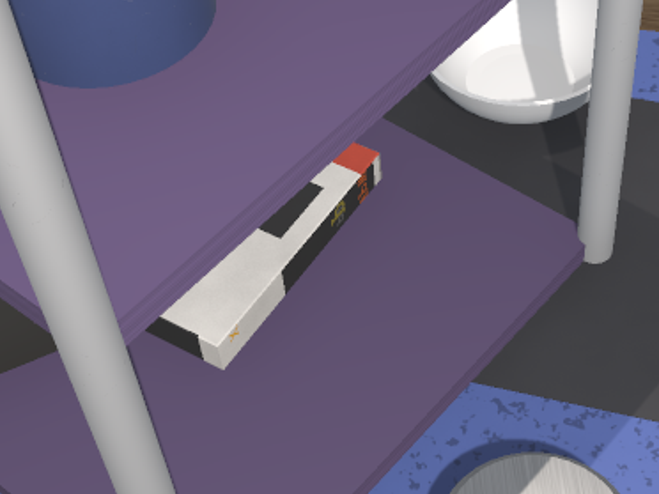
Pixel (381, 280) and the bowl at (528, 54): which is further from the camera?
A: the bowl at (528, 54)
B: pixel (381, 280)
A: the bowl at (528, 54)

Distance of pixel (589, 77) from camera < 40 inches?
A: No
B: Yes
B: Yes

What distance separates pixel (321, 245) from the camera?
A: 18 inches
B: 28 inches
B: 28 inches

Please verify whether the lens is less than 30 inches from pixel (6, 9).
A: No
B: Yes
B: Yes

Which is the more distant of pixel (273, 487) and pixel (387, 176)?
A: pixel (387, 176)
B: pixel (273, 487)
A: pixel (387, 176)

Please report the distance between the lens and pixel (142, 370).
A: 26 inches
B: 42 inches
A: 26 inches

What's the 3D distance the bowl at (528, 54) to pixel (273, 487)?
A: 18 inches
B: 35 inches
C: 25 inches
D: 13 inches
D: 13 inches

